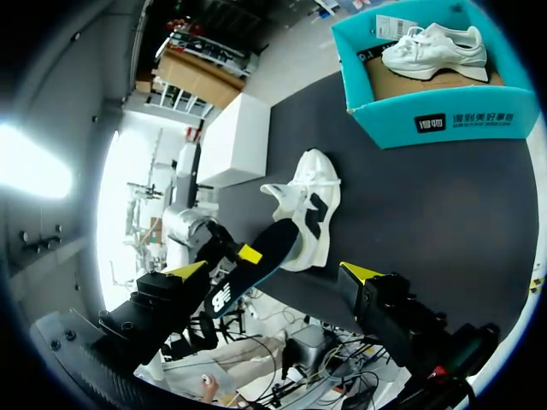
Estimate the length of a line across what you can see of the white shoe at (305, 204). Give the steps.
True size: about 23.3 cm
Opposite edges: (296, 171), (322, 266)
Size in the image = sqrt((322 - 296)^2 + (266 - 171)^2) = 98 px
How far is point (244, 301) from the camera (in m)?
1.911
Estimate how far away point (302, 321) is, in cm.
127.8
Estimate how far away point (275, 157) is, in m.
0.604
